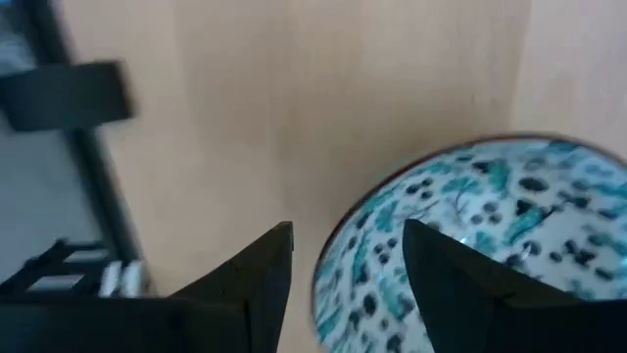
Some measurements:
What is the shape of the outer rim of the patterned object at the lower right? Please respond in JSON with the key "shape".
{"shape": "round"}
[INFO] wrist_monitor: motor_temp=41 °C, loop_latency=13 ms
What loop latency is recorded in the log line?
The recorded loop latency is 13 ms.
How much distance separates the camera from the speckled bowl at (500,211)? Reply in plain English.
153 mm from the camera.
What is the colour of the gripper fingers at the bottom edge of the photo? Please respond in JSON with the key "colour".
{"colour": "black"}
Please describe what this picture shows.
The picture shows a round, patterned dish-like object with a dark rim on a pale surface, with two dark gripper fingers in the foreground and a blurred dark structure at the left.
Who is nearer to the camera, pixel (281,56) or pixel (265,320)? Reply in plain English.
It looks like pixel (265,320) is nearer.
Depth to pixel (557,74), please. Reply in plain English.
Roughly 138 mm from the viewpoint.
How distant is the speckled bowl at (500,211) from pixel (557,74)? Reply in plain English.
That's roughly 66 mm.
